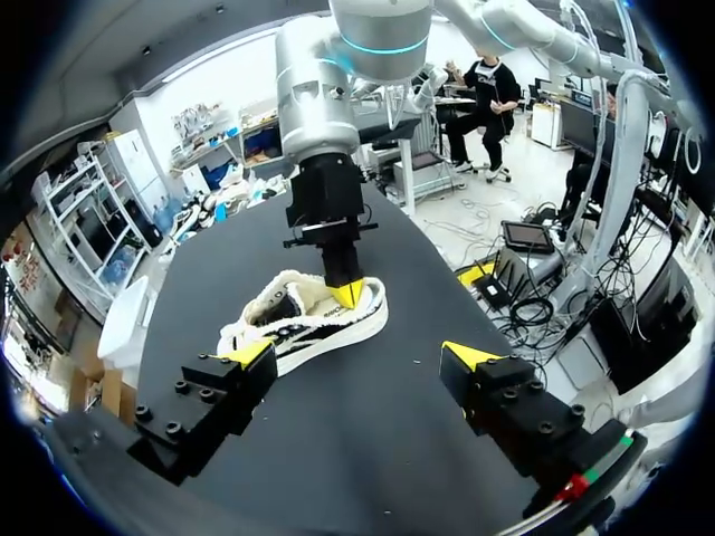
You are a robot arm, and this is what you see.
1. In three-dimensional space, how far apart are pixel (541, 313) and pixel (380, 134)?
1268 mm
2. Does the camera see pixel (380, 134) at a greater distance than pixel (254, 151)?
No
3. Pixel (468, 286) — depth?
1096 mm
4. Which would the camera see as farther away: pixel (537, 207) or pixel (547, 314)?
Pixel (537, 207)
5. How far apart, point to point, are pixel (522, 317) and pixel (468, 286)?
324 mm
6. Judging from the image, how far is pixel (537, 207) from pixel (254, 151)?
4209 mm
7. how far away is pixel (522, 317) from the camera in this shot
878 mm
